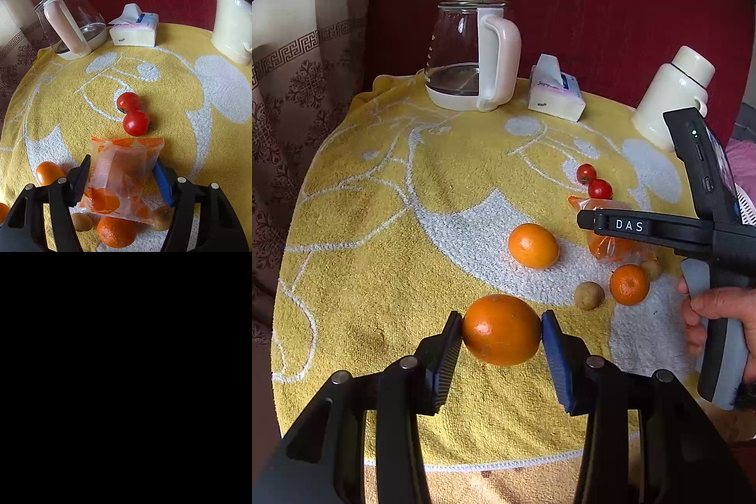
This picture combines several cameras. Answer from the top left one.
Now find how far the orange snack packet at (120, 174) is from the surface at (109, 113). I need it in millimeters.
Approx. 87 mm.
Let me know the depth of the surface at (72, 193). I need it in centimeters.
Approx. 6.6 cm.
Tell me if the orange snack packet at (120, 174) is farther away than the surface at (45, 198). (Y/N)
Y.
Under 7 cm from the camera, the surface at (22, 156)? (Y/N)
N.
